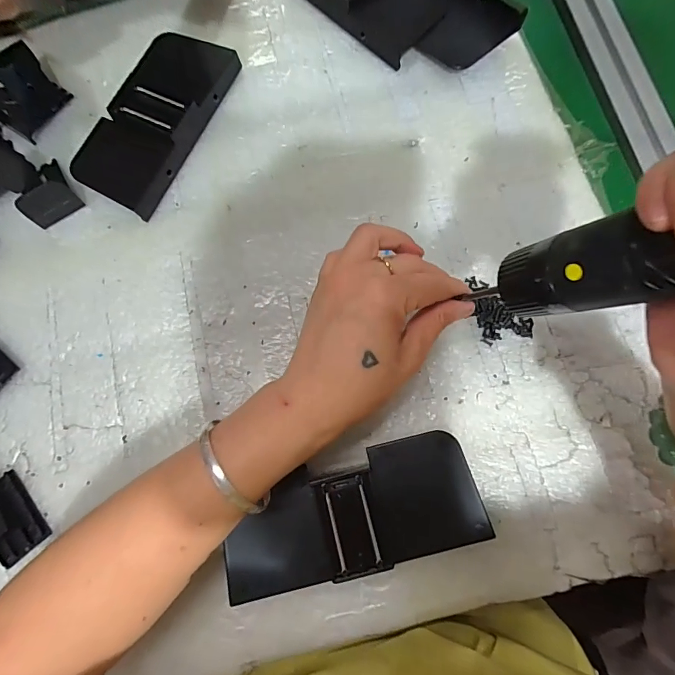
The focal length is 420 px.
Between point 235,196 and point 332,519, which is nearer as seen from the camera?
point 332,519

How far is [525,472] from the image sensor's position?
283mm

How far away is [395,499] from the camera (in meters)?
0.262

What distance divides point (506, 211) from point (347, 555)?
27.5 cm

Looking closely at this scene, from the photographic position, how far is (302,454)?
0.703 feet

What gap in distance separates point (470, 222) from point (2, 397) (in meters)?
0.380

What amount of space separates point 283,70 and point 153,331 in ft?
0.851

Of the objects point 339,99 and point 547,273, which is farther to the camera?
point 339,99

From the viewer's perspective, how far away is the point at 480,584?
0.269 meters

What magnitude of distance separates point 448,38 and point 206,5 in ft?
0.760

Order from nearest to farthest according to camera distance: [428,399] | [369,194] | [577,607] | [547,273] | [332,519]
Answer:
[547,273] < [332,519] < [428,399] < [369,194] < [577,607]

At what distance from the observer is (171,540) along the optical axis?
20.3cm

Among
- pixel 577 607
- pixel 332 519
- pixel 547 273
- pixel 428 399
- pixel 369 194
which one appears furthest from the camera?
pixel 577 607

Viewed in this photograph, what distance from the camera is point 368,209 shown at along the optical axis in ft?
1.114

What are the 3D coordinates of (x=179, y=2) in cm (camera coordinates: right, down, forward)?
(-15.3, -32.6, 40.7)

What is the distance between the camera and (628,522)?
0.896 feet

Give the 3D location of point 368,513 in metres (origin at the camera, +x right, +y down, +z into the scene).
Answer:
(0.019, 0.109, 0.258)

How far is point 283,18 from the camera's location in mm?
385

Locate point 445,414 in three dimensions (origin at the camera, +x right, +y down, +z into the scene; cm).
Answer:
(7.7, 5.5, 29.6)

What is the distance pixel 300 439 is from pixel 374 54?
1.134ft

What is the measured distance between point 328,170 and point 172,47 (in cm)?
16.6

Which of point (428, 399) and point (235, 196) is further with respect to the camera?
point (235, 196)

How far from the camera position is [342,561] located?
0.254 m
